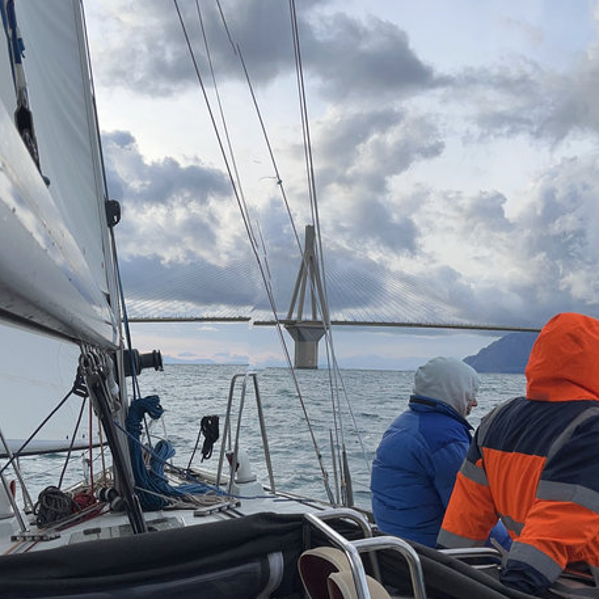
<question>What is the depth value of the person in blue jacket seen at (x=425, y=452)?</question>
<answer>~11.6 ft</answer>
<question>Looking at this photo, what's the depth of the black canvas cover seen at (x=112, y=597)?</question>
<answer>~7.5 ft</answer>
<question>I'd like the distance from the camera to point (x=299, y=536).</question>
<answer>~8.1 ft</answer>
<question>How much is the distance from the black canvas cover seen at (x=112, y=597) to the person in blue jacket seen at (x=425, y=452)?</question>
<answer>~5.3 ft</answer>
<question>How far does the camera sit from point (x=572, y=370)?</question>
<answer>~8.7 ft</answer>
<question>From point (x=511, y=441), how far is point (x=299, y=536)?</question>
<answer>~2.5 ft</answer>
